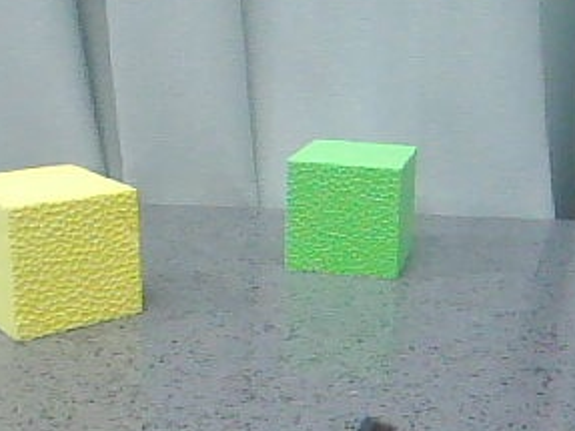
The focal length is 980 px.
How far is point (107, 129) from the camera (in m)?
0.65
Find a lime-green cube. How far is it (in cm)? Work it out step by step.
Position in the image: (351, 191)
Edge pixels: (347, 273), (354, 143)
Size in pixels = sqrt((354 - 347)^2 + (273 - 143)^2) = 130 px
Actual size: about 7.2 cm
Distance from the camera = focal length * actual size / size in pixels = 980 * 7.2 / 130 = 54.3 cm
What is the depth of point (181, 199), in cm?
65.0
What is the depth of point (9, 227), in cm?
40.5
